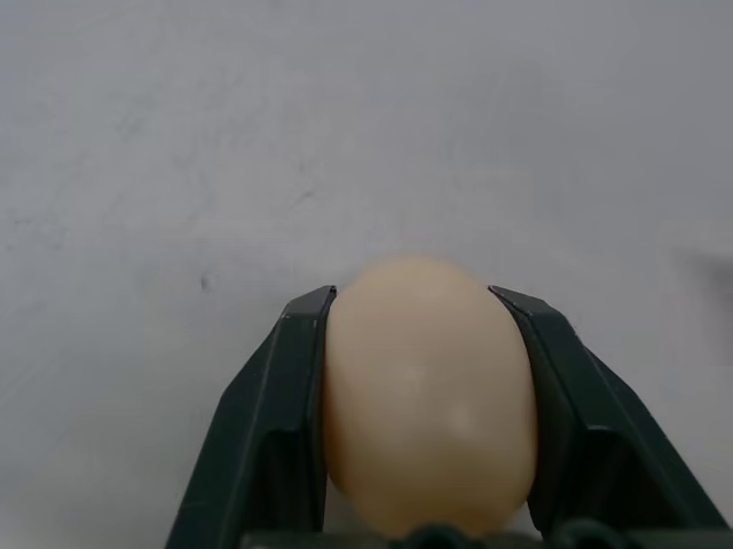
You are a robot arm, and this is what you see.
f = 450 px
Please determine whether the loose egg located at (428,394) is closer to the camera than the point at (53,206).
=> Yes
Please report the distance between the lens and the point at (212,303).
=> 10.0 cm
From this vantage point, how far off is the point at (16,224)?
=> 10.3 cm
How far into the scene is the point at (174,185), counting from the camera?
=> 11.4 cm
